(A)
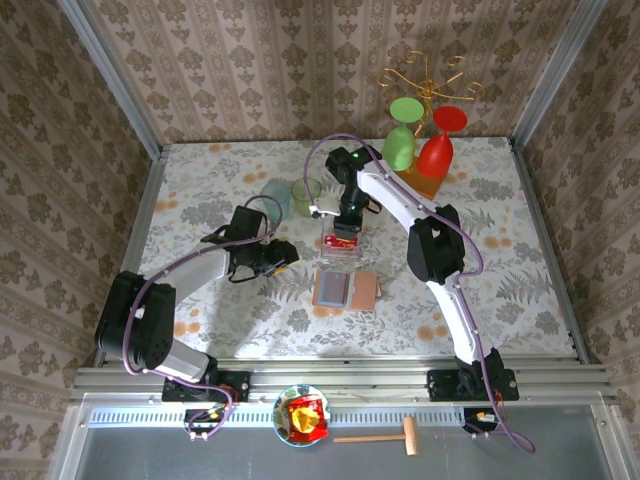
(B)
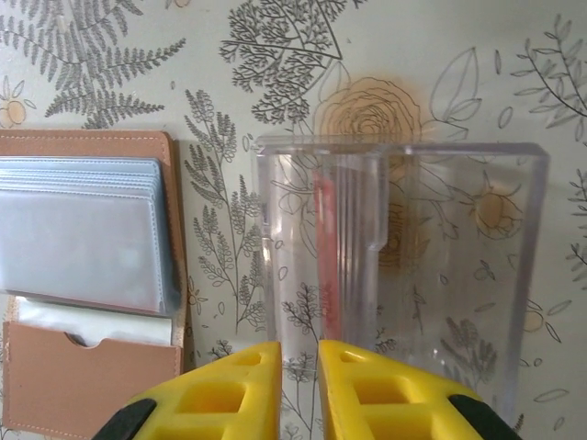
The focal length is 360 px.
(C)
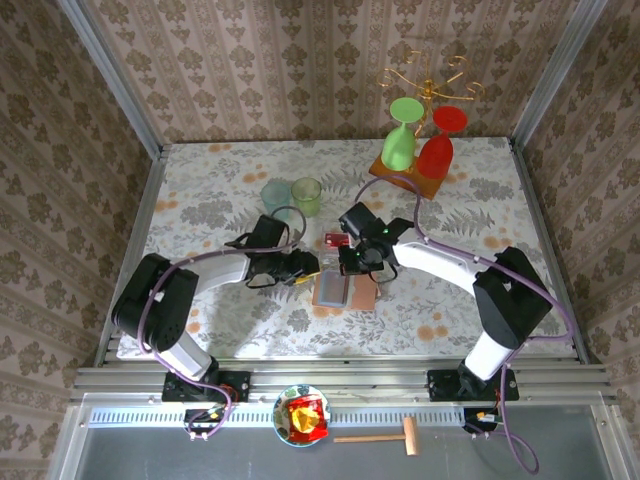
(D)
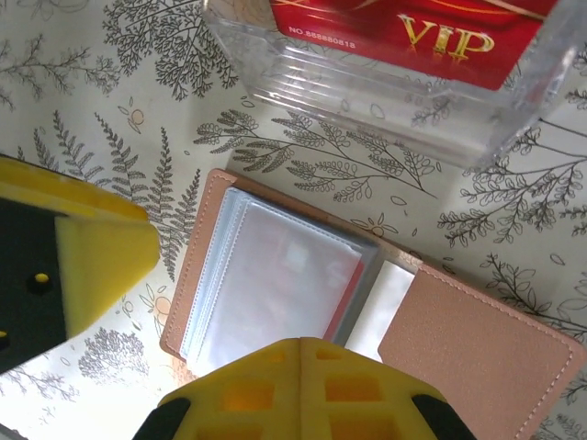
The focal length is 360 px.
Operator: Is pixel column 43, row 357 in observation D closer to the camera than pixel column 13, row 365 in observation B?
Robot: No
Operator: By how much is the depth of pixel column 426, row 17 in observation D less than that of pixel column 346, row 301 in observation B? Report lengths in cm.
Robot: 4.1
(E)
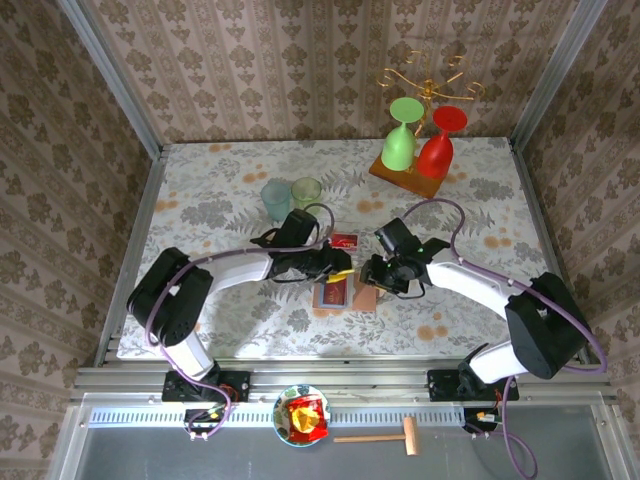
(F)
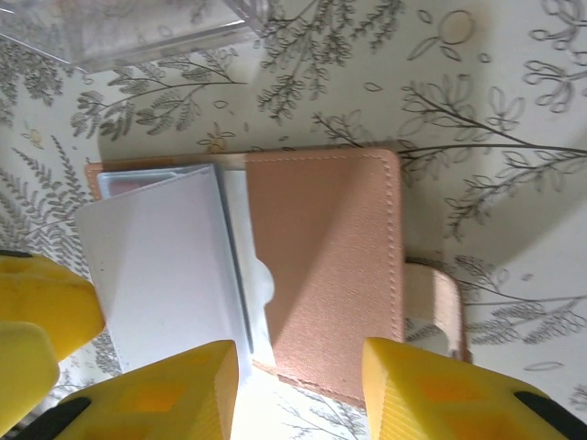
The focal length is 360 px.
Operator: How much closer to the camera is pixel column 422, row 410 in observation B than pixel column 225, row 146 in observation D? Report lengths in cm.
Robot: 10.9
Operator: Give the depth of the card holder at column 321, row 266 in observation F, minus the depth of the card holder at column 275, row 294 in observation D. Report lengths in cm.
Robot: -2.3
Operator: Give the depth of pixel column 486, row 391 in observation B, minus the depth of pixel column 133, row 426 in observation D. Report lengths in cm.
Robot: -6.8
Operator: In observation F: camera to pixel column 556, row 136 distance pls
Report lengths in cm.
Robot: 9.8
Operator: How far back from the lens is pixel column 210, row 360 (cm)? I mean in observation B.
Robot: 18.0
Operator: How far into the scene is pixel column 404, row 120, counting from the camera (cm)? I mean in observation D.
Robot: 13.9
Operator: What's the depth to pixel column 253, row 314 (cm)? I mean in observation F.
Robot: 16.1
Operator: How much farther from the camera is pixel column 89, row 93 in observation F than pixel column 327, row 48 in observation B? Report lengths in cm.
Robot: 4.1
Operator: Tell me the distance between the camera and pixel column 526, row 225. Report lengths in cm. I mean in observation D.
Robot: 13.2
